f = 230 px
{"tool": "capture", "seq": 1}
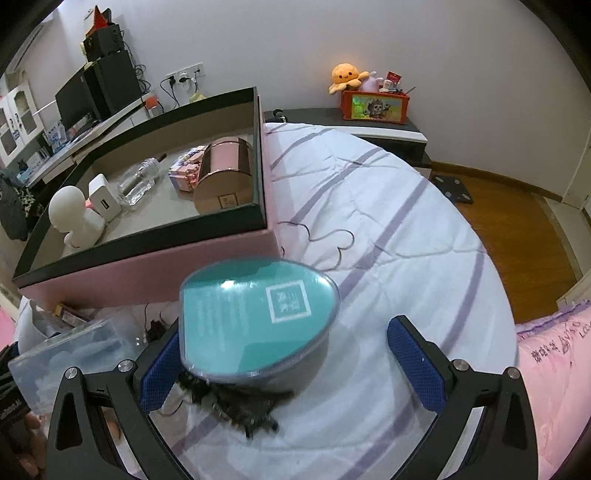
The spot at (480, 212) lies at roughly 105.3 centimeters from the camera.
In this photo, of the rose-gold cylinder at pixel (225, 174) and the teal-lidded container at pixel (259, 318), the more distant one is the rose-gold cylinder.
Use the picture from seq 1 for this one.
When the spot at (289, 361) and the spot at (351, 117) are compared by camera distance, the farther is the spot at (351, 117).
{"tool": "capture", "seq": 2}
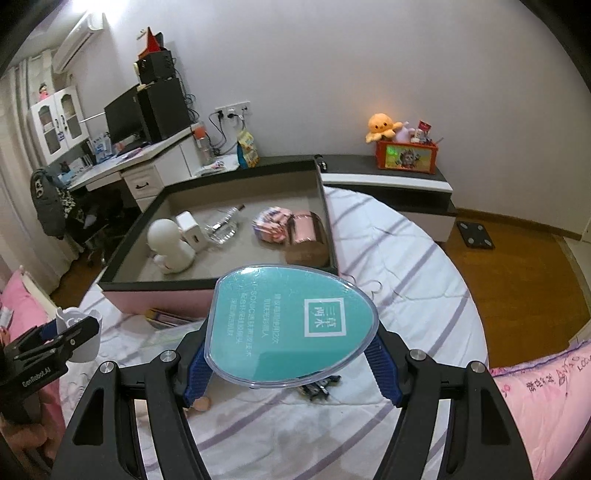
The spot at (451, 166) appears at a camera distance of 111.3 centimeters.
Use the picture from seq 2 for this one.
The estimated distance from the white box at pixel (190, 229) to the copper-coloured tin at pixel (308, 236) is 15.5 centimeters.
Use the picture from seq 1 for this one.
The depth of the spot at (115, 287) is 11.1 centimeters.
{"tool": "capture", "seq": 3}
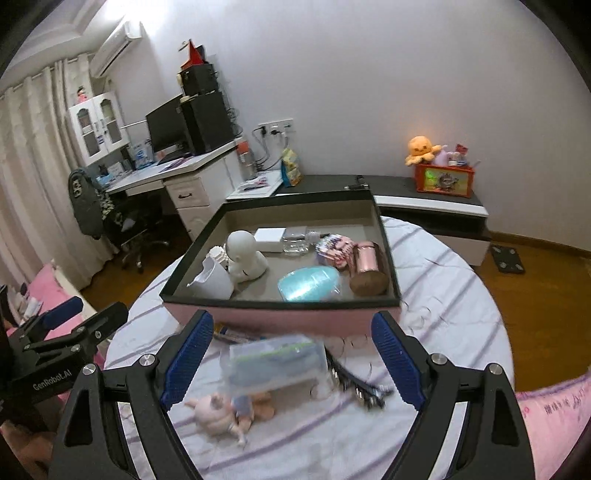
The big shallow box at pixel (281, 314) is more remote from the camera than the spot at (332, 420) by 5.9 centimeters.
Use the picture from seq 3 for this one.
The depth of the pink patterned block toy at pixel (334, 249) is 30.5 centimeters.
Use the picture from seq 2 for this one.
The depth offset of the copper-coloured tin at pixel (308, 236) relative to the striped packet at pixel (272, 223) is -5.5 centimeters.
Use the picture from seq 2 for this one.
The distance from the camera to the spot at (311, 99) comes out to 107.6 centimeters.
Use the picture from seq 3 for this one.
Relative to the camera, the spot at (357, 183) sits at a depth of 121.7 centimeters.
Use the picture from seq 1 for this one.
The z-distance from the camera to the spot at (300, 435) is 8.0 centimeters.
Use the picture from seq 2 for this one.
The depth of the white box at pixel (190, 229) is 27.3 centimeters.
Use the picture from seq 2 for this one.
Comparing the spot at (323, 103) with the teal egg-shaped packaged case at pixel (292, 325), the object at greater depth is the spot at (323, 103).
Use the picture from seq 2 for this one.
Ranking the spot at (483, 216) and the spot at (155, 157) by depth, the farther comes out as the spot at (483, 216).
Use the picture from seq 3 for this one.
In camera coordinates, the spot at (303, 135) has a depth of 129.4 centimeters.
